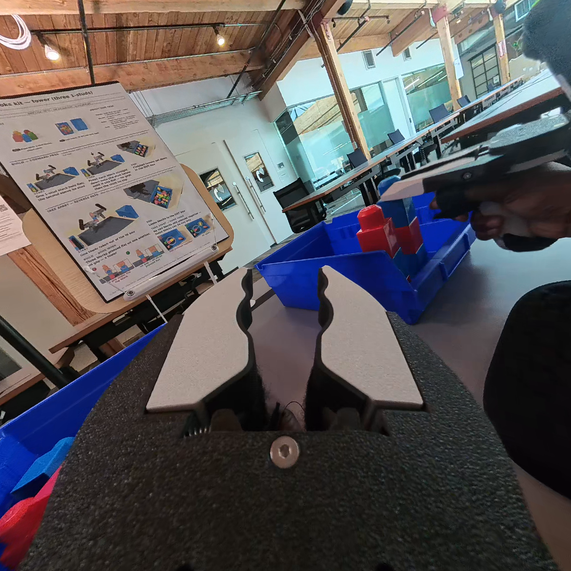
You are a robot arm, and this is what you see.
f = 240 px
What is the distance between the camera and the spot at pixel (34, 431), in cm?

Maybe 29.4 centimetres.

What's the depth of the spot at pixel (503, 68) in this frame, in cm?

It's roughly 488.8 centimetres from the lens.

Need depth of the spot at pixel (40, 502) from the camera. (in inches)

8.0 inches, roughly.

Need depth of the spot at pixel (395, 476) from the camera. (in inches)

It's roughly 1.8 inches from the lens.

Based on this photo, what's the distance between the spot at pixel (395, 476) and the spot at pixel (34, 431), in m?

The distance is about 0.435 metres.

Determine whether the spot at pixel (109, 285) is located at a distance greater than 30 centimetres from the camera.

yes

